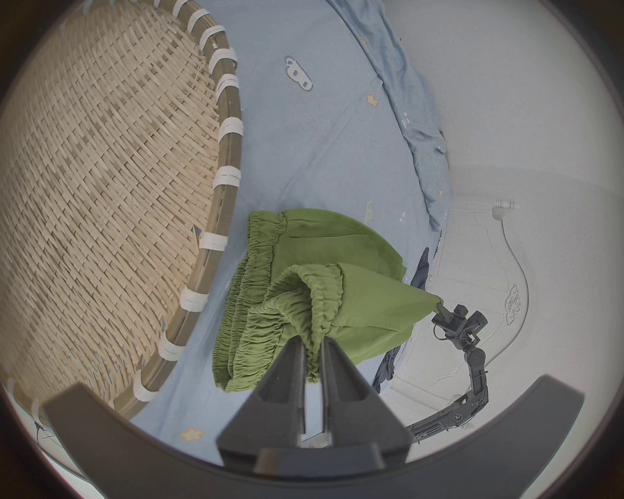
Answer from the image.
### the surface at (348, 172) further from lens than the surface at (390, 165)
No.

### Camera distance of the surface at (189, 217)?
93 mm.

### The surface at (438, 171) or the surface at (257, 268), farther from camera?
The surface at (438, 171).

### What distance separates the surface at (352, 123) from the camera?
230 mm.

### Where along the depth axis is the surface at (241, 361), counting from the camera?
106 mm.

